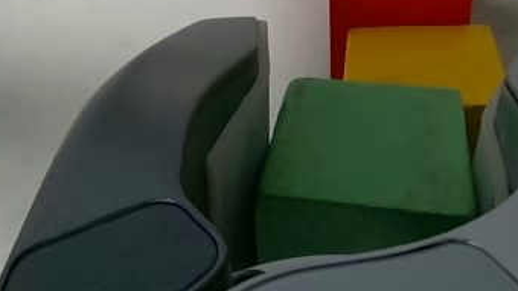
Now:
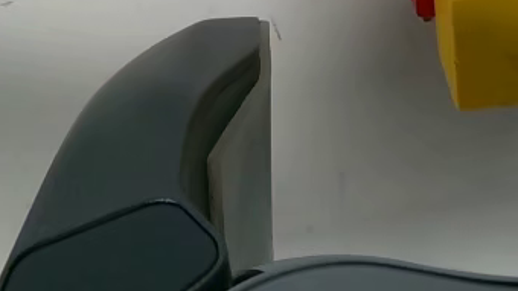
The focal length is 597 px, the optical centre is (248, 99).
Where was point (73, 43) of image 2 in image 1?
out of view
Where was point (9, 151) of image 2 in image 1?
out of view
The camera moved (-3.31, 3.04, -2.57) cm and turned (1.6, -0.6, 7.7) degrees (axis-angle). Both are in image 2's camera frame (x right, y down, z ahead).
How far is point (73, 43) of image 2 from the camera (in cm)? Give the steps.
Match in image 1: out of view, so can't triangulate
Depth by eye: about 28.2 cm
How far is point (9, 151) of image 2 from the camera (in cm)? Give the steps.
Match in image 1: out of view, so can't triangulate
Depth by eye: about 32.4 cm
